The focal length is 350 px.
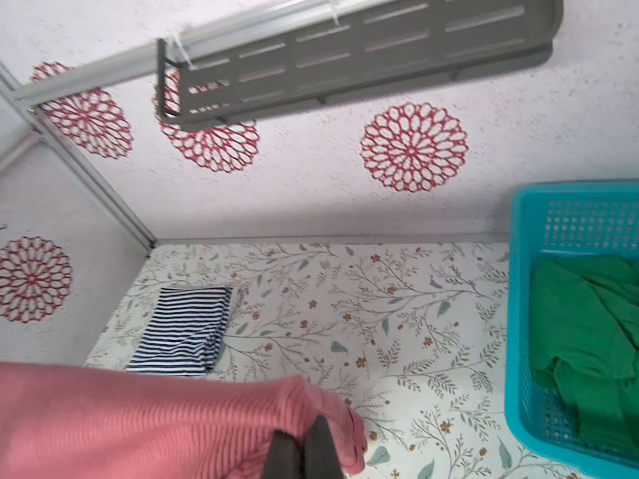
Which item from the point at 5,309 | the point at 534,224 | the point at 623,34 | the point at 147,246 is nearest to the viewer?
the point at 623,34

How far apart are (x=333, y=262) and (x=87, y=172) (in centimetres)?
62.0

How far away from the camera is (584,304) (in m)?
0.477

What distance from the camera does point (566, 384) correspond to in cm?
43.7

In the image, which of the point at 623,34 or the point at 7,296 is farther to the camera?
the point at 7,296

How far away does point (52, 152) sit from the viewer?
2.456ft

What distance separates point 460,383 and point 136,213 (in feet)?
2.745

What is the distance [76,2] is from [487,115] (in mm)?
638

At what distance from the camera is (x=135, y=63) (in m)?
0.546

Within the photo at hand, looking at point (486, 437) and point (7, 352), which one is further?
point (7, 352)

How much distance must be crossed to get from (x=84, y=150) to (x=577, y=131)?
93.4 centimetres

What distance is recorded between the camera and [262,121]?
61.2cm

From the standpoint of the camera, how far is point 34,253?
0.720 metres

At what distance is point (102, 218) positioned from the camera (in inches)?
34.01

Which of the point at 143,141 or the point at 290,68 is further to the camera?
the point at 143,141

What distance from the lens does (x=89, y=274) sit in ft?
2.731

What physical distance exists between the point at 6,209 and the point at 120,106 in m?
0.305

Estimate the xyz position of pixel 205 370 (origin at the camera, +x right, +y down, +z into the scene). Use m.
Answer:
(-0.210, 0.222, 0.632)

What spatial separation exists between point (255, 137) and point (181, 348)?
40.0 centimetres

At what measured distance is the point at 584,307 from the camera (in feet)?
1.554

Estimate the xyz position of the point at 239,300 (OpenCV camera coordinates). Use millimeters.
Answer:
(-167, 117, 723)

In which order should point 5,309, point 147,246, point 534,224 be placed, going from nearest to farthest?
point 534,224
point 5,309
point 147,246

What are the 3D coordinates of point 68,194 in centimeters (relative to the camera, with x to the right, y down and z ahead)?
(-58.4, -9.9, 78.5)
